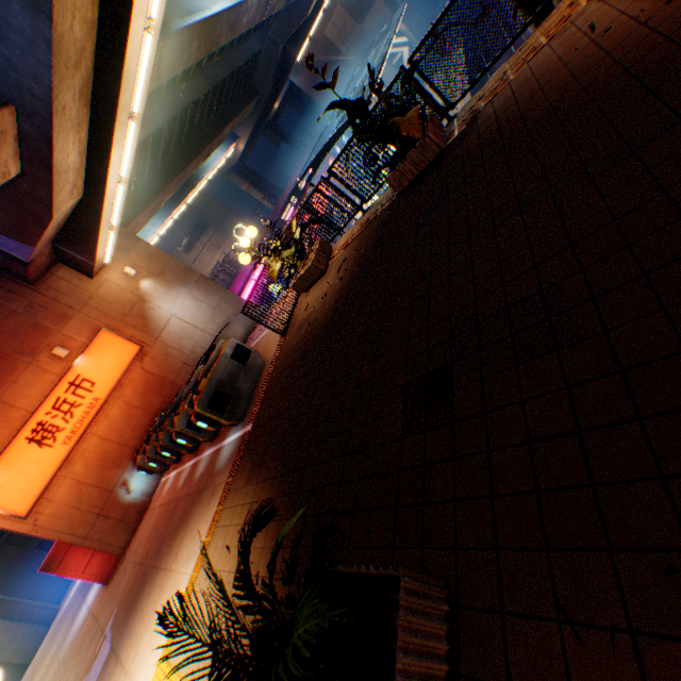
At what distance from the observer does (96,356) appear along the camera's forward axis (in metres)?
13.3

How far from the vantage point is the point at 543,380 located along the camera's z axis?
7.41ft

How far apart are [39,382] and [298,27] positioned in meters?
35.5

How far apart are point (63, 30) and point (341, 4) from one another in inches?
1667

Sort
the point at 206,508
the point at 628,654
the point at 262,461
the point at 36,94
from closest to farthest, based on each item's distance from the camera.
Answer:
the point at 628,654 → the point at 262,461 → the point at 206,508 → the point at 36,94

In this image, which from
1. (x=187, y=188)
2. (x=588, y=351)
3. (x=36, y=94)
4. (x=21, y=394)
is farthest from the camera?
(x=187, y=188)

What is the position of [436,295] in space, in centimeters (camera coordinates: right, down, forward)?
(108, -51, 381)

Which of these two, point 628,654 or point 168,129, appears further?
point 168,129

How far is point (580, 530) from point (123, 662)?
27.6 feet

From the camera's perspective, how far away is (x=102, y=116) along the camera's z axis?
9109 millimetres

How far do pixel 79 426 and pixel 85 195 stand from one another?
792cm

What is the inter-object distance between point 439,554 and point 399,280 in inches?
134

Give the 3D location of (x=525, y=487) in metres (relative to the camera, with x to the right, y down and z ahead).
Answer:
(1.09, 0.87, 2.01)

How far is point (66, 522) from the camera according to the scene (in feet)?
36.1

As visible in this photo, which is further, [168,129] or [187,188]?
[187,188]

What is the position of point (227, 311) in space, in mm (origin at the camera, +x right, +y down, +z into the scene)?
(-5944, -1535, 17859)

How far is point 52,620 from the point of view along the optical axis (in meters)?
18.9

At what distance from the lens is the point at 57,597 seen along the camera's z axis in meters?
26.8

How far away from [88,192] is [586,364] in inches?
558

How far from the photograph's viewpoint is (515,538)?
1918 mm

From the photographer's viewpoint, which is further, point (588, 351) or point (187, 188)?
point (187, 188)

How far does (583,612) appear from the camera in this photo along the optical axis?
1.54 meters

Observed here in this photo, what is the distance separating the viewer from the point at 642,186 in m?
2.38
